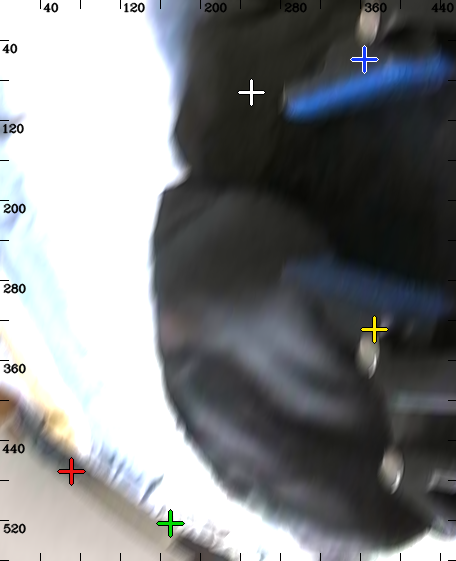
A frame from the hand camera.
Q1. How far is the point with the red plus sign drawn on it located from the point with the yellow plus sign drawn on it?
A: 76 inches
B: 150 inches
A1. A

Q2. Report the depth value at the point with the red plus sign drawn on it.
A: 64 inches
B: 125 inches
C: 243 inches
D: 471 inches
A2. A

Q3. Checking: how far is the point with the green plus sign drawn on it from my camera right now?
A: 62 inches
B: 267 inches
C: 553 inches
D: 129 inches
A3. A

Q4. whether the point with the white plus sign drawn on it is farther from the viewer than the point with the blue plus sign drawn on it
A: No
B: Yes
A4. B

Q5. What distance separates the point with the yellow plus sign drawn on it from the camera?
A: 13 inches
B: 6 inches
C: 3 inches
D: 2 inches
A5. C

